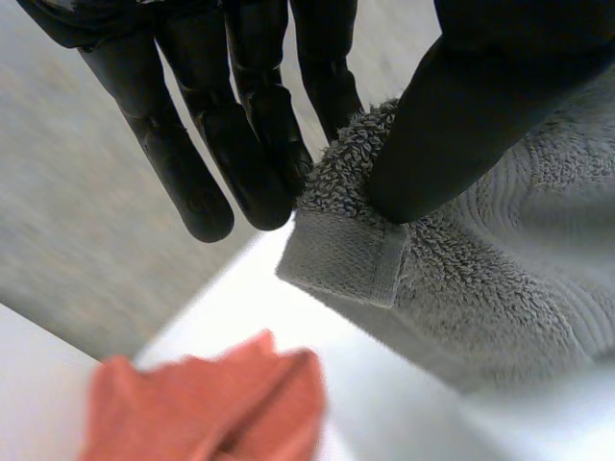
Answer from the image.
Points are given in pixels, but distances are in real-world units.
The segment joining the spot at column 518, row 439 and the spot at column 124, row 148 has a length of 62.8cm.
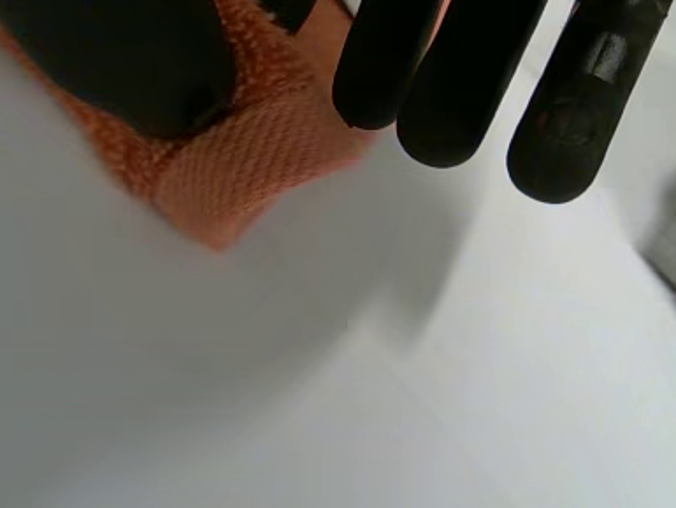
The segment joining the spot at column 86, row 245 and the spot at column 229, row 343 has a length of 2.8cm.
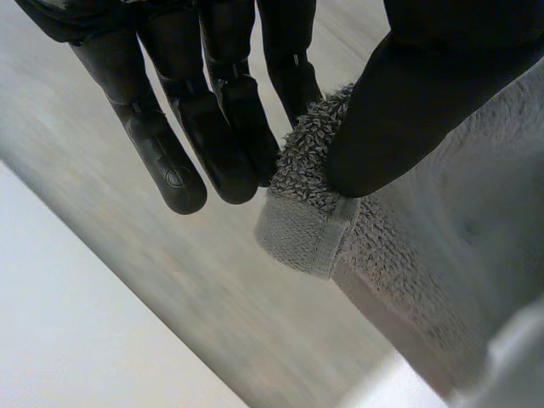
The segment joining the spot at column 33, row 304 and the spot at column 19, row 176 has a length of 25.3cm.
